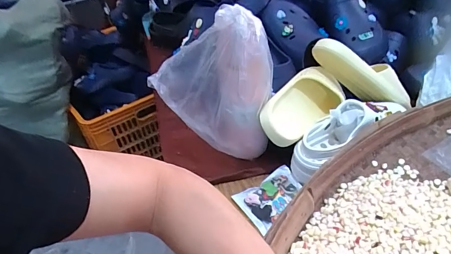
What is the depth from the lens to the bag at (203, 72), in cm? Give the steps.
Edge pixels: (166, 58), (261, 154)
True size parallel to the image plane ≈ 22.2 cm
Size in pixels = √((261 - 166)² + (154 - 58)²) = 135 px
Focal length ≈ 330 px
Depth = focal length · true size / size in pixels = 330 · 22.2 / 135 = 54.3 cm
